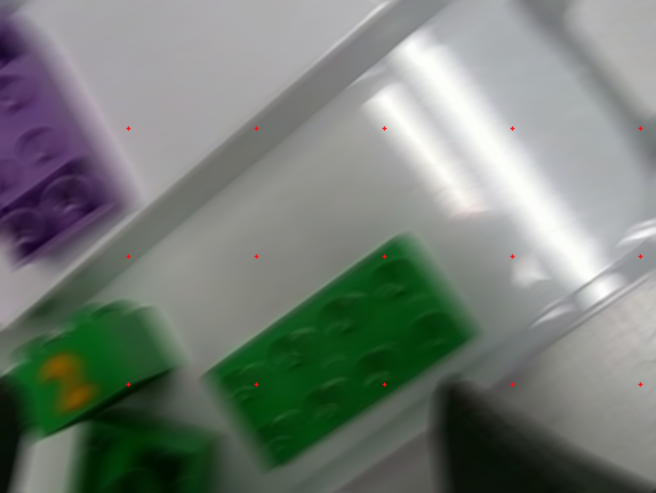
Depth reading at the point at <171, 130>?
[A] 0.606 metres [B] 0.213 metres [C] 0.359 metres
[B]
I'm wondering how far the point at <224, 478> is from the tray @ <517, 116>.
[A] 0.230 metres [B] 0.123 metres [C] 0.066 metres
[B]
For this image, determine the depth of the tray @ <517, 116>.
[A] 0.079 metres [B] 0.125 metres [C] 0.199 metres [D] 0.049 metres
[C]
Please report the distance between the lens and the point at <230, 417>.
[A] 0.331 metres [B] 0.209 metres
[B]
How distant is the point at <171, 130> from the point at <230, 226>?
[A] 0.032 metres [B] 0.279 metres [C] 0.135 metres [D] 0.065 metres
[A]
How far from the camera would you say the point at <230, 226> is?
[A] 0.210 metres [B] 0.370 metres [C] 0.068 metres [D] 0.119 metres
[A]
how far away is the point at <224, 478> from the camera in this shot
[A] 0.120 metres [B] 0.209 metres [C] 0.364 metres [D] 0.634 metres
[B]
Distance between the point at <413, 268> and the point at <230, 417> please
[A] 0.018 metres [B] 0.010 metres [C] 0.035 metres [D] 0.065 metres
[D]
